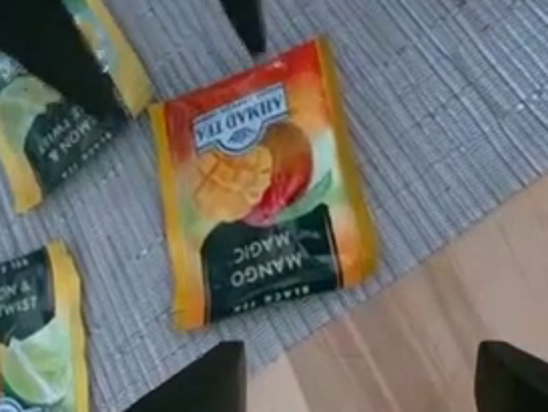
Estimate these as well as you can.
Prompt: Please tell me the depth of the point at (95, 228) as seen from the camera. [mm] Return JSON.
Response: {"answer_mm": 214}

Prompt: what depth is the point at (428, 151) at
[mm] Return JSON.
Response: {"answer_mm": 169}

Prompt: Checking: how far is the point at (366, 145) from my camera right now (mm)? Return JSON.
Response: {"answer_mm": 178}

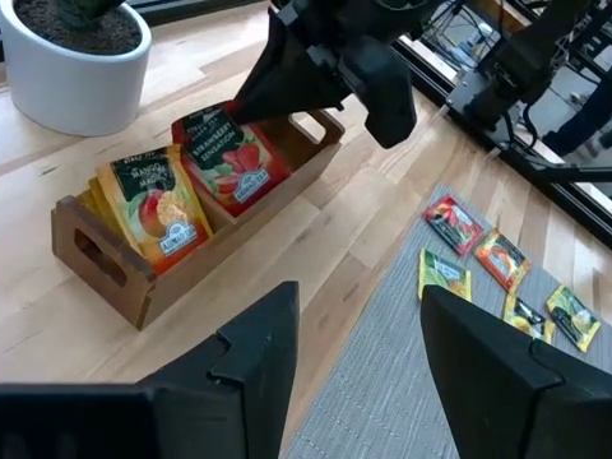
Prompt: Please tell me the depth of the point at (416, 311) as seen from the camera. [mm] Return JSON.
Response: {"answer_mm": 384}

Prompt: what depth is the point at (538, 351) at
[mm] Return JSON.
Response: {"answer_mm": 66}

Prompt: Checking: how far is the point at (532, 203) from my camera right now (mm)? Return JSON.
Response: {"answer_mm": 616}

